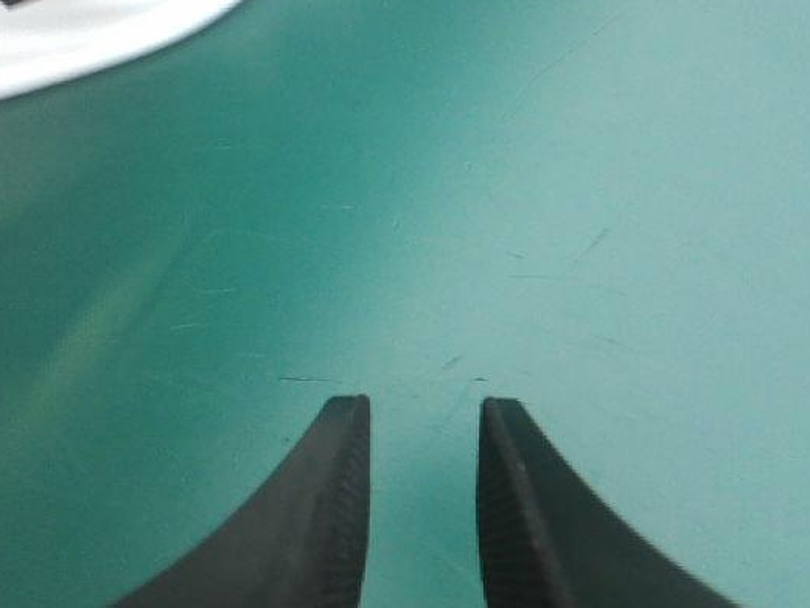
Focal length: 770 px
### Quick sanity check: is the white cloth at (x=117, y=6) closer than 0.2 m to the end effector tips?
No

